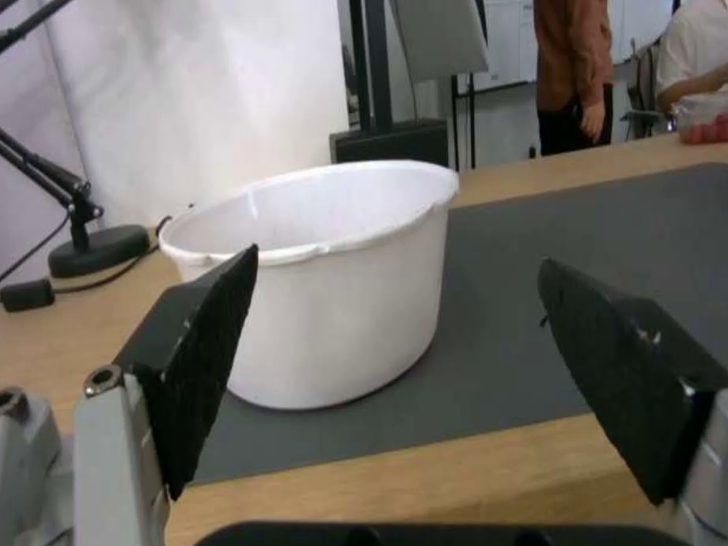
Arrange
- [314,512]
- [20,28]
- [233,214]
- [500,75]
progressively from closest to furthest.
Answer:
[314,512] < [233,214] < [20,28] < [500,75]

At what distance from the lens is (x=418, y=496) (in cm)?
20.4

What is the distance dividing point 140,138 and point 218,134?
15.0 cm

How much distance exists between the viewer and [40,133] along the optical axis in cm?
70.4

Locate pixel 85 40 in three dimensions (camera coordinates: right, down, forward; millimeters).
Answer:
(-516, -323, 709)

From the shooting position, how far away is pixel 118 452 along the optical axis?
0.063 meters

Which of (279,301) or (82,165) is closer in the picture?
(279,301)

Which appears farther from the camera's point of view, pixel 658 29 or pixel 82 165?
pixel 658 29

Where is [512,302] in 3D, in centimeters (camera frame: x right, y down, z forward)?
(13.1, 2.0, 33.9)

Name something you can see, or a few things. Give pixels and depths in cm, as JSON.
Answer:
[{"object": "bowl", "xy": [335, 286], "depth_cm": 22.0}]

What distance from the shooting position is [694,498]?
7.2 cm

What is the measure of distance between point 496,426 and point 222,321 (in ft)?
0.600

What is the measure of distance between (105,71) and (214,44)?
0.208 meters

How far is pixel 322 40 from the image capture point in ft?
2.456

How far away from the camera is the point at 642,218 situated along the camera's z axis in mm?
453

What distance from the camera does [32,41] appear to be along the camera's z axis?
67.8cm

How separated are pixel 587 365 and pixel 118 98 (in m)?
0.873

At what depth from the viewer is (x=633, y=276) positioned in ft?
1.139
